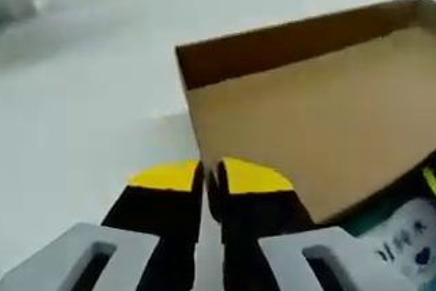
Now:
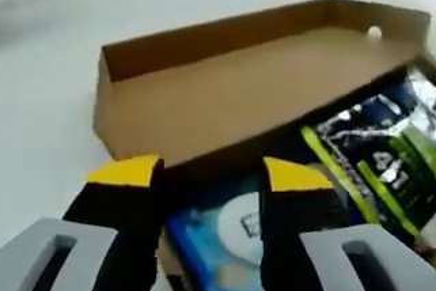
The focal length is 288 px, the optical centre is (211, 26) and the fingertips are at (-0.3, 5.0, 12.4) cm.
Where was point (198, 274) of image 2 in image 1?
out of view
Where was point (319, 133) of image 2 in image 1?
out of view
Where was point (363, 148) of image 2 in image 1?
out of view
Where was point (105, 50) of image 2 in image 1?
[179, 53]
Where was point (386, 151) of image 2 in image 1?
out of view
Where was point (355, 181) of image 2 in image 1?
out of view
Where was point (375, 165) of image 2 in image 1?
out of view
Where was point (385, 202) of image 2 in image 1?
out of view
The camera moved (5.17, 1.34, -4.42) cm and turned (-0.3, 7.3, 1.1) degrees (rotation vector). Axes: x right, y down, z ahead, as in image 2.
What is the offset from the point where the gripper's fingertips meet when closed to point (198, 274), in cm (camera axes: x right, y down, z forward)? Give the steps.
Match in image 1: out of view, so can't triangulate
Depth by eye ≈ 13.9 cm
Right of the camera ≈ -0.9 cm
Down from the camera ≈ 16.4 cm
From the fingertips = (right, down, depth) - fingertips = (-0.9, 16.4, 13.9) - (-0.3, 5.0, 12.4) = (-0.6, 11.4, 1.5) cm
Would the fingertips close on that exact spot? no
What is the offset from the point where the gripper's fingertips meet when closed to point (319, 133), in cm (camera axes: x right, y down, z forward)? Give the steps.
Match in image 1: out of view, so can't triangulate
Depth by eye ≈ 18.7 cm
Right of the camera ≈ 7.8 cm
Down from the camera ≈ 7.7 cm
From the fingertips = (right, down, depth) - fingertips = (7.8, 7.7, 18.7) - (-0.3, 5.0, 12.4) = (8.1, 2.7, 6.3) cm
Would the fingertips close on that exact spot? no
